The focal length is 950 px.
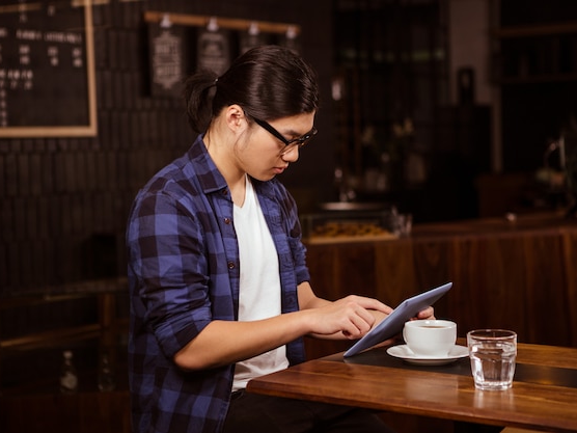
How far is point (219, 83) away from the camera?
2.49m

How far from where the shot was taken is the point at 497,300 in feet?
14.2

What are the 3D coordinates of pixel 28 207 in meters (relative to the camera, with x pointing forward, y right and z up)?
(5.55, -1.51, 0.05)

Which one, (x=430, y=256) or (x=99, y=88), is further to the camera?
(x=99, y=88)

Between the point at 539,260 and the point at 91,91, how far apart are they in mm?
2954

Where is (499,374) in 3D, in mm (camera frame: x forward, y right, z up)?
(1907, 424, -317)

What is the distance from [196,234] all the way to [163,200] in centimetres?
11

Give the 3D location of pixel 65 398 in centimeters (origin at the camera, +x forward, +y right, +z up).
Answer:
(379, -89, -72)

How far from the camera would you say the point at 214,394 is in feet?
7.48

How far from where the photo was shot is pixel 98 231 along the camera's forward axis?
596 cm

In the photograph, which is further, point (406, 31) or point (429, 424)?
point (406, 31)

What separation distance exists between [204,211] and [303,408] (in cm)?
56

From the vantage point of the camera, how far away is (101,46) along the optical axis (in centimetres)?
596

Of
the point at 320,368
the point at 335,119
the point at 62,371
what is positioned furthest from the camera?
the point at 335,119

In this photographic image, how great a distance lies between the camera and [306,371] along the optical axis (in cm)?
212

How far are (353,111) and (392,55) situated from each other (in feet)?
2.65

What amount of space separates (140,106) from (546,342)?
313 cm

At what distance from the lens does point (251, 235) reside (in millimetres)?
2516

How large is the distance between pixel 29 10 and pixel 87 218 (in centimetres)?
128

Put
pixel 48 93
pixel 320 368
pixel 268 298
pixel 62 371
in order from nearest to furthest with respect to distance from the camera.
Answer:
pixel 320 368 → pixel 268 298 → pixel 62 371 → pixel 48 93

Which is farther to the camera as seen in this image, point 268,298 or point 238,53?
point 238,53

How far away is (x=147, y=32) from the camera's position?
622 centimetres

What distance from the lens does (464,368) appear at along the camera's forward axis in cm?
211
